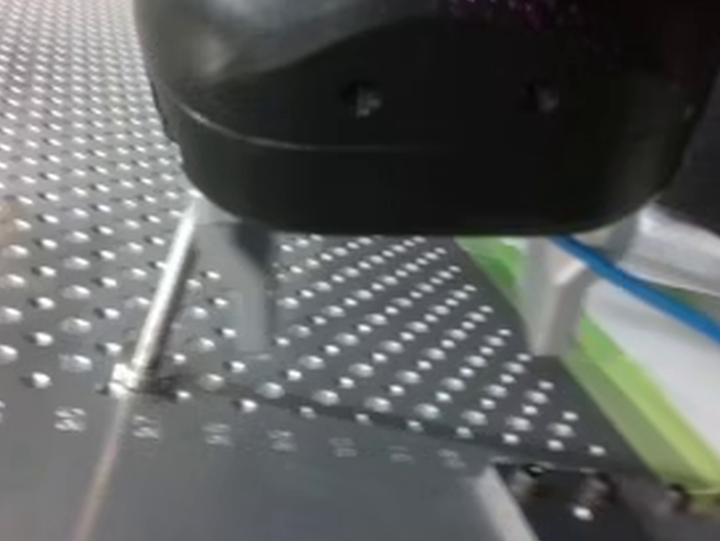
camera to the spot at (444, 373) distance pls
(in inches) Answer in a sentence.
In this image, the depth of the spot at (444, 373) is roughly 12.2 inches.
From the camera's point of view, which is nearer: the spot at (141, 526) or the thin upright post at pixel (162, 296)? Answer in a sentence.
Comparing the spot at (141, 526) with the thin upright post at pixel (162, 296), the nearer to the camera is the spot at (141, 526).
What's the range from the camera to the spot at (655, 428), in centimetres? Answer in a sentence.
From the viewpoint of this photo, the spot at (655, 428) is 33.9 centimetres away.
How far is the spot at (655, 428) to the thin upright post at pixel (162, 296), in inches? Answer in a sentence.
A straight line from the spot at (655, 428) to the thin upright post at pixel (162, 296) would be 8.7 inches long.
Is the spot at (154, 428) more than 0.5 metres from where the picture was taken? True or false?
False
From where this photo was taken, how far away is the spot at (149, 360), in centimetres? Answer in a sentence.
The z-distance from the camera to the spot at (149, 360) is 23.1 centimetres.
